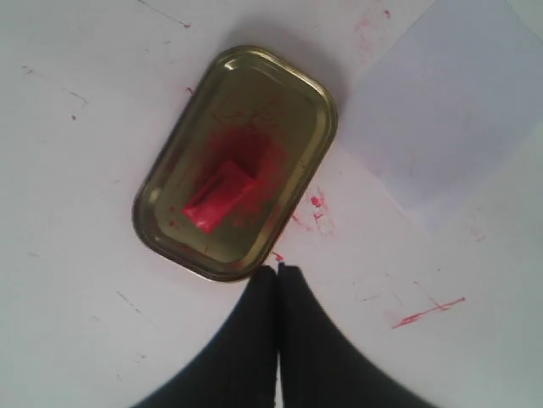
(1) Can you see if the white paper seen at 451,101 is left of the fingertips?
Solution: No
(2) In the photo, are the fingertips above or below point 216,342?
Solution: In the photo, the fingertips are above point 216,342.
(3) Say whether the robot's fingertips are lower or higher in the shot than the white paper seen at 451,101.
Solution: The robot's fingertips are lower in the shot.
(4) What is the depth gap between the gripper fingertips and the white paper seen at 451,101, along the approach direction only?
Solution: 17.0 cm more.
